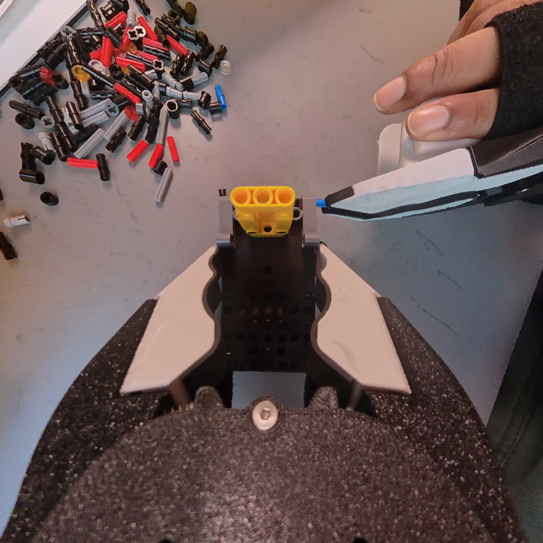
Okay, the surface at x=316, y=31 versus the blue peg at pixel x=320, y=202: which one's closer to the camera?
the blue peg at pixel x=320, y=202
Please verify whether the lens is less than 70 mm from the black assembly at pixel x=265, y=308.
no
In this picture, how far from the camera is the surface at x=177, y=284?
100 mm
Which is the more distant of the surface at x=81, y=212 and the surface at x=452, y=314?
the surface at x=452, y=314
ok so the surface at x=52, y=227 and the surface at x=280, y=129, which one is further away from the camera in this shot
the surface at x=280, y=129
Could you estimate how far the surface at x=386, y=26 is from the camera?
194 mm
